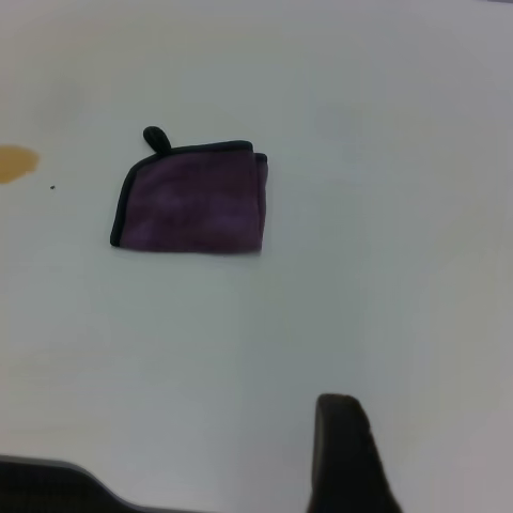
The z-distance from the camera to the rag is 575 millimetres.
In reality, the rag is 129 millimetres wide.
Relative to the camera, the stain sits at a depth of 610 millimetres.
